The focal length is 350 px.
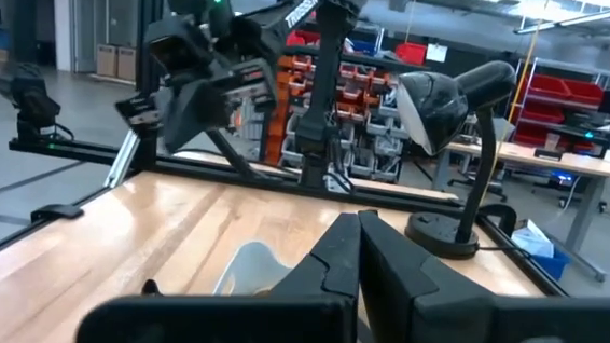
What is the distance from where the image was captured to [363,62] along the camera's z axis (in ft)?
7.220

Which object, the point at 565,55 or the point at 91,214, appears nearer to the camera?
the point at 91,214

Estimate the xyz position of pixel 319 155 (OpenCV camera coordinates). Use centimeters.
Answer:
(3.1, -3.3, 72.6)

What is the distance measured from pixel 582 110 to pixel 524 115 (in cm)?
53.9

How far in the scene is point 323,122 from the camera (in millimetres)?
679

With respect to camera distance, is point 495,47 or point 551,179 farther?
point 495,47

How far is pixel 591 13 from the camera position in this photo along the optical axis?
406.1 centimetres

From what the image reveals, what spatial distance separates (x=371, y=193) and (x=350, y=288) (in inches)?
28.26

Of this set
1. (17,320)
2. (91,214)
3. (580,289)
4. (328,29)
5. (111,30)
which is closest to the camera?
(17,320)

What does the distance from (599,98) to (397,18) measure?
2.541 meters

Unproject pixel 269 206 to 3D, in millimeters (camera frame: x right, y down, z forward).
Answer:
(-64, 65, 656)

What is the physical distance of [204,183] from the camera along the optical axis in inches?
28.38

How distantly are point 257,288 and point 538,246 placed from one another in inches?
86.89

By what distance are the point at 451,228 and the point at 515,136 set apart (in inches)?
130.91

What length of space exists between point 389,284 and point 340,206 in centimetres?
63.9

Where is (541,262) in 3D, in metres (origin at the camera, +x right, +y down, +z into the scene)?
(1.400, 0.539, 1.991)

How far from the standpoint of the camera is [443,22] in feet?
14.916

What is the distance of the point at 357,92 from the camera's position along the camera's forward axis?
2.368m

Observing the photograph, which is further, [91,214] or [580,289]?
[580,289]

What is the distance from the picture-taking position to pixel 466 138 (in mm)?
2404

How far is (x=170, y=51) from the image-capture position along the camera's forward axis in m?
0.357

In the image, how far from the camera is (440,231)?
59.0cm

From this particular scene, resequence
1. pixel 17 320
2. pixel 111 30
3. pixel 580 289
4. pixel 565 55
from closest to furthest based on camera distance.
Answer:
pixel 17 320 < pixel 580 289 < pixel 565 55 < pixel 111 30
